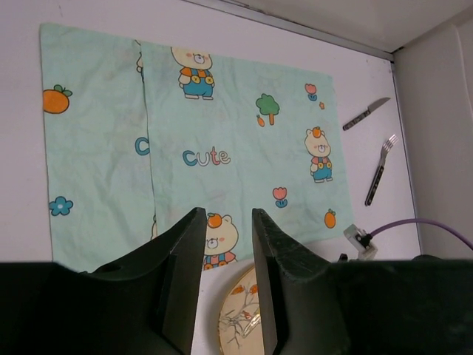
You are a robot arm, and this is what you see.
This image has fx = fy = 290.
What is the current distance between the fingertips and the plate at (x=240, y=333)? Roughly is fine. Looks like 15 inches.
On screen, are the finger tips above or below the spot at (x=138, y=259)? The finger tips appear above the spot at (x=138, y=259) in the picture.
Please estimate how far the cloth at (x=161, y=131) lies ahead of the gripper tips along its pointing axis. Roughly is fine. Something like 10 inches.
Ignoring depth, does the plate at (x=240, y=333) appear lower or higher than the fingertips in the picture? In the picture, the plate at (x=240, y=333) appears lower than the fingertips.
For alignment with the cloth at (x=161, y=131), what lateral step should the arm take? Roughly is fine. Roughly 4 inches to the left.
